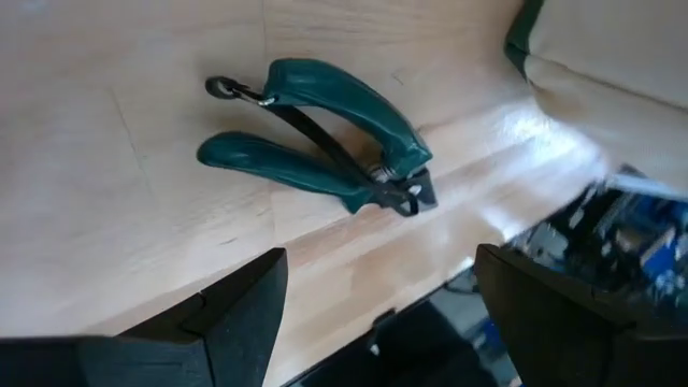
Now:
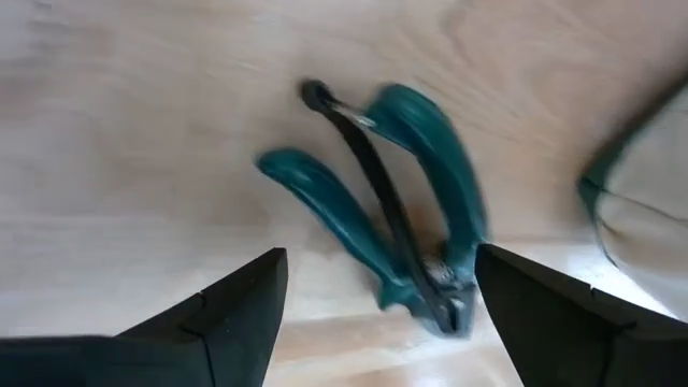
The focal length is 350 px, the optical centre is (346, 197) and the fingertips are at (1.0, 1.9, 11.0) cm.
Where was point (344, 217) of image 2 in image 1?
[288, 167]
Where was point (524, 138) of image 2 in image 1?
[437, 32]
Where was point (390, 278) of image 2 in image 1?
[347, 194]
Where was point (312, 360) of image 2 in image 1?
[316, 260]
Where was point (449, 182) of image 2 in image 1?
[359, 119]
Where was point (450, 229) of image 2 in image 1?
[381, 143]
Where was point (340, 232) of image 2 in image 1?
[288, 180]
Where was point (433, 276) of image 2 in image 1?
[382, 180]
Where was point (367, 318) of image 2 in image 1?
[345, 220]
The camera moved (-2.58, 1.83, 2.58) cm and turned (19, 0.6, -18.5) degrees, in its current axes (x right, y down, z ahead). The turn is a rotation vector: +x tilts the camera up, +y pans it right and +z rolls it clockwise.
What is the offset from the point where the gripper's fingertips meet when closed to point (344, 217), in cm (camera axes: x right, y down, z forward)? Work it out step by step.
Same point in image 1: (288, 167)
Lens distortion: small
Without the rotation = (288, 167) rotated by (-19, -0.6, 18.5) degrees = (277, 265)
Parallax in x = 277 - 344 = -67 px
Pixels from centre = 277 - 346 = -69 px
Depth = (focal length * move right - pixels from centre * move ahead) / parallax = (350 * (-2.58) - (-69) * 2.58) / (-67) = (-903 - (-178.02)) / (-67) = -724.98 / (-67) = 10.8 cm
Right of the camera = (x - centre x) * depth / focal length = (344 - 346) * 10.8 / 350 = -0.1 cm
Down from the camera = (y - centre y) * depth / focal length = (217 - 197) * 10.8 / 350 = 0.6 cm
Offset = (right, down, depth) - fingertips = (-0.1, 0.6, 10.8) - (1.0, 1.9, 11.0) = (-1.1, -1.3, -0.2) cm
Would the fingertips close on that exact spot? maybe
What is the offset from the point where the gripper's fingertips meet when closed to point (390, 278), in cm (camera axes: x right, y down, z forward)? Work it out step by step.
Same point in image 1: (347, 194)
Lens distortion: small
Without the rotation = (347, 194) rotated by (-19, -0.6, 18.5) degrees = (325, 312)
Parallax in x = 325 - 390 = -65 px
Pixels from centre = 325 - 346 = -21 px
Depth = (focal length * move right - pixels from centre * move ahead) / parallax = (350 * (-2.58) - (-21) * 2.58) / (-65) = (-903 - (-54.18)) / (-65) = -848.82 / (-65) = 13.1 cm
Right of the camera = (x - centre x) * depth / focal length = (390 - 346) * 13.1 / 350 = 1.6 cm
Down from the camera = (y - centre y) * depth / focal length = (278 - 197) * 13.1 / 350 = 3.0 cm
Offset = (right, down, depth) - fingertips = (1.6, 3.0, 13.1) - (1.0, 1.9, 11.0) = (0.6, 1.1, 2.1) cm
Would the fingertips close on that exact spot? no
